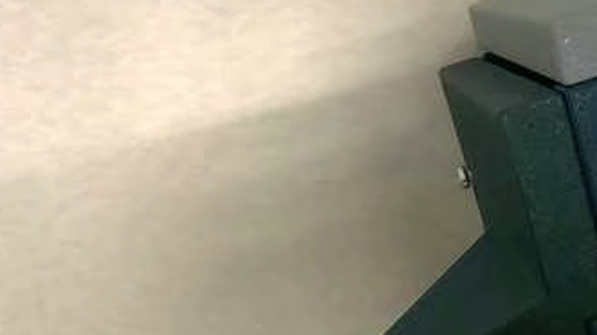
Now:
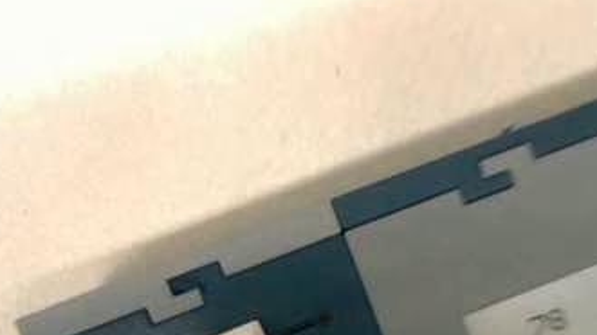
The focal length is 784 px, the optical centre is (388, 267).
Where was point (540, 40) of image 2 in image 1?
out of view
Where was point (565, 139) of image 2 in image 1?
out of view
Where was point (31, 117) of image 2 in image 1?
out of view
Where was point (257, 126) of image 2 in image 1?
out of view
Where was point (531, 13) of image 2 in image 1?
out of view
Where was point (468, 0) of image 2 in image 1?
out of view
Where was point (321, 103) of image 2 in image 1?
out of view
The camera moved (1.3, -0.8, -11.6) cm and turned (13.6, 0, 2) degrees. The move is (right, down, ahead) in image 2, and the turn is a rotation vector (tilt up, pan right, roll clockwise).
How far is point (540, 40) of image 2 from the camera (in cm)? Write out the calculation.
Same point in image 1: out of view, so can't triangulate
Depth by eye ≈ 31.9 cm
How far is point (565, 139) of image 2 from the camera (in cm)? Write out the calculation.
Same point in image 1: out of view, so can't triangulate
Depth by eye ≈ 23.4 cm
